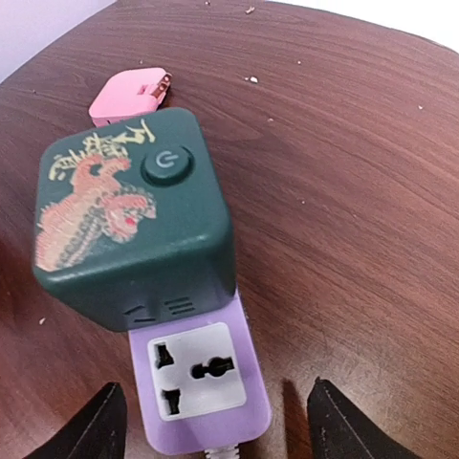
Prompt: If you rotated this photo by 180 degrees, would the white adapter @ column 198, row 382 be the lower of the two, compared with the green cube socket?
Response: no

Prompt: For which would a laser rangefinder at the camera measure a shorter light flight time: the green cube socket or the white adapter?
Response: the green cube socket

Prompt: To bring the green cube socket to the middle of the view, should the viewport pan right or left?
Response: left

